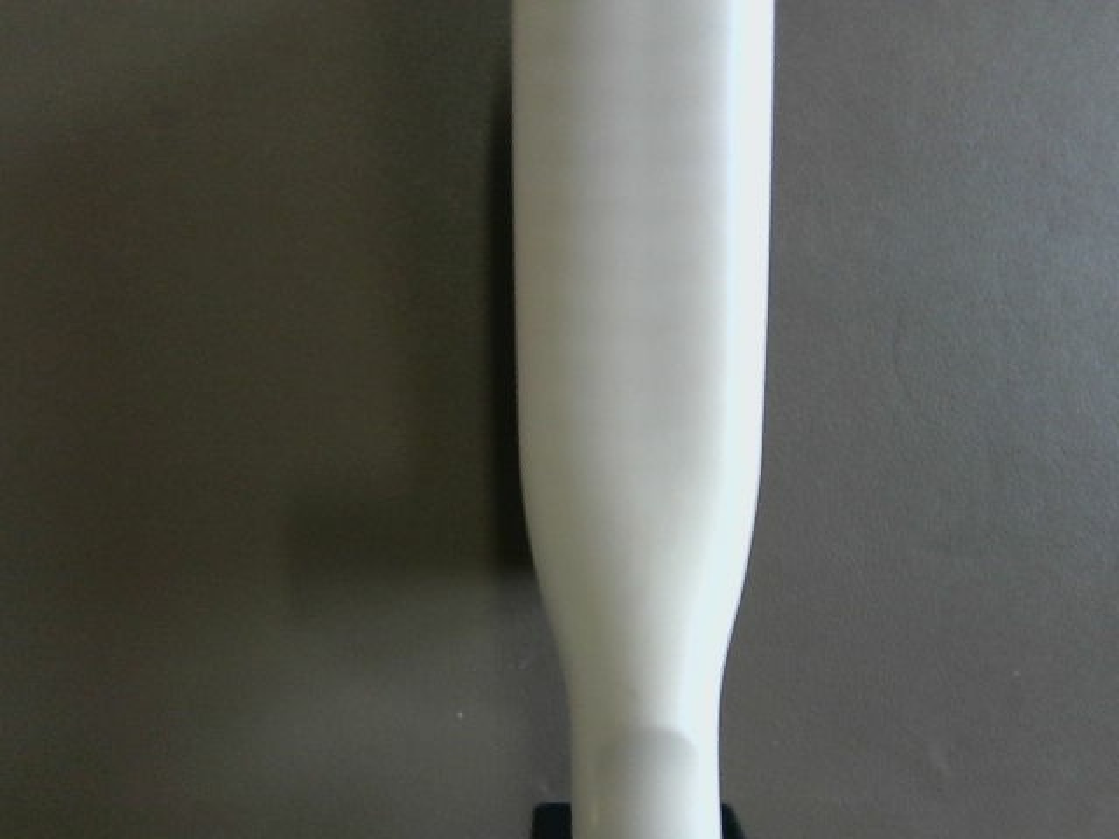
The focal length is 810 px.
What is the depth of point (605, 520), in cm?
12.4
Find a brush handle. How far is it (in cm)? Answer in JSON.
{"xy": [642, 97], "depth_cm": 12.7}
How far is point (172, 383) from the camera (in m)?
0.181
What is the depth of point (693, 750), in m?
0.119
